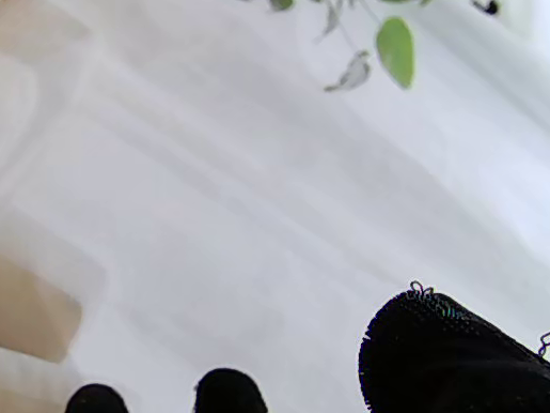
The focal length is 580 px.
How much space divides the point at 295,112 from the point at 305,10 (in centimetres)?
19.2

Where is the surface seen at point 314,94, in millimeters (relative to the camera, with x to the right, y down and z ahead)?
(46, -153, 875)

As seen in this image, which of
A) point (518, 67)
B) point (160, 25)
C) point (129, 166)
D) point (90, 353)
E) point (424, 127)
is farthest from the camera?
point (518, 67)

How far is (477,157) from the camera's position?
1.002m

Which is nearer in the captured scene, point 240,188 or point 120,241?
point 120,241

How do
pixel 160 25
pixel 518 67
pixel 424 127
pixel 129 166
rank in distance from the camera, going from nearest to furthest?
pixel 129 166, pixel 160 25, pixel 424 127, pixel 518 67

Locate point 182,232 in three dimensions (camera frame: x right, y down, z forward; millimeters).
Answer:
(-105, 29, 665)

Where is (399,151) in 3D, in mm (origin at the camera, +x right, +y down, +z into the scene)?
(164, -75, 921)

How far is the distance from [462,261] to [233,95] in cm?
38.3

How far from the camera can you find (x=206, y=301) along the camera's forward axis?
648 millimetres

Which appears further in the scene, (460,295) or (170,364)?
(460,295)

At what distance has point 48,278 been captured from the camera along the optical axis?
1.801 ft

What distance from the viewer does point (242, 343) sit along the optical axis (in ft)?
2.145

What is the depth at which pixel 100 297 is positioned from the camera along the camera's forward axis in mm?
576

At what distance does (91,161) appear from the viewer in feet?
2.083

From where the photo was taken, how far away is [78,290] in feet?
1.852

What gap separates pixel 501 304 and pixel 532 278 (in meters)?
0.081

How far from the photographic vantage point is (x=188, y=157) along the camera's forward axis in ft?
2.341

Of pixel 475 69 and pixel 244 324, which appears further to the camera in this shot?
pixel 475 69

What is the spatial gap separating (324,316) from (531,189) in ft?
1.513

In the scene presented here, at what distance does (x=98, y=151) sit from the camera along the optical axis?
2.116 ft

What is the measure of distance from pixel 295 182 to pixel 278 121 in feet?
0.293

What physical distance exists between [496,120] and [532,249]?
216 millimetres
